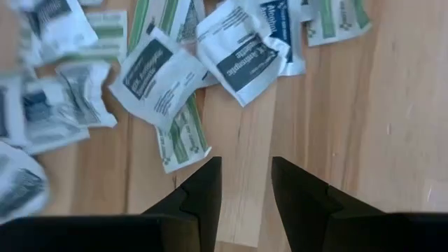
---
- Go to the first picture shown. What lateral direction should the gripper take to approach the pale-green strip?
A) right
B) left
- A) right
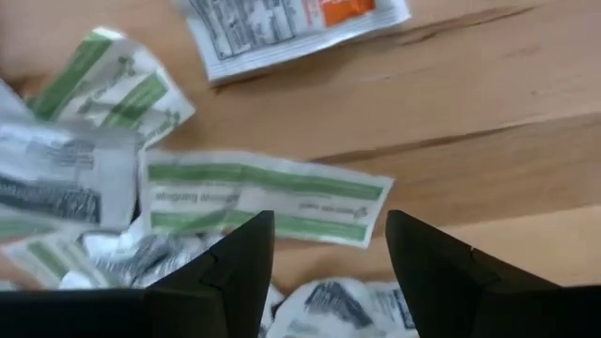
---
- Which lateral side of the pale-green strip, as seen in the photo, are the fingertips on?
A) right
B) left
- A) right
